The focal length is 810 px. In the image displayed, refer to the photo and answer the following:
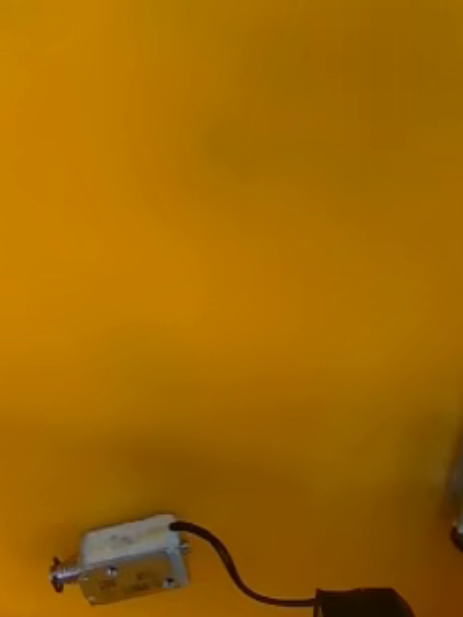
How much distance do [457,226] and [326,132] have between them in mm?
30

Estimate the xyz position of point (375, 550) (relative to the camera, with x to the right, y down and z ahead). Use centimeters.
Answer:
(3.0, 5.1, 18.0)

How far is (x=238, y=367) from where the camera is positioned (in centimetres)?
15.4

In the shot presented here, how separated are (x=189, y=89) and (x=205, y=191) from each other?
1.8 centimetres

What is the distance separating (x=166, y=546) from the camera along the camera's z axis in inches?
6.45

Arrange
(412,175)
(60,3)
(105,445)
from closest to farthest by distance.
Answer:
(60,3), (412,175), (105,445)

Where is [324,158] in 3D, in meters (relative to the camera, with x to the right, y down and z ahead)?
(0.016, -0.025, 0.136)

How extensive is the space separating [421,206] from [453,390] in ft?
0.130

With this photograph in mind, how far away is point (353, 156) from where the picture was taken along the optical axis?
13.7 centimetres

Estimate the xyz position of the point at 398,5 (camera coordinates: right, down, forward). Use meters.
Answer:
(0.026, -0.047, 0.126)

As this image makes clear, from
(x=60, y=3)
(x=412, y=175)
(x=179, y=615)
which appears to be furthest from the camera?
(x=179, y=615)

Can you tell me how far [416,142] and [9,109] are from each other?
6.8 centimetres

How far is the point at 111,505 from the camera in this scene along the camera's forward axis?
6.58 inches

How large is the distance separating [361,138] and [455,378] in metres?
0.053

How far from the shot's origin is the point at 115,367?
152 millimetres

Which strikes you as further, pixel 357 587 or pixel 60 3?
pixel 357 587

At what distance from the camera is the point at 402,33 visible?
5.04 inches

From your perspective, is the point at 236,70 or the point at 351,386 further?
the point at 351,386

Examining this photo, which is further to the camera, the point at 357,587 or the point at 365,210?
the point at 357,587

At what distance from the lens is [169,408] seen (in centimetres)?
15.7

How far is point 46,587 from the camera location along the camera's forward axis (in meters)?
0.176

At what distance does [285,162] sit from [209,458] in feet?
0.204

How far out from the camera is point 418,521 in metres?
0.177
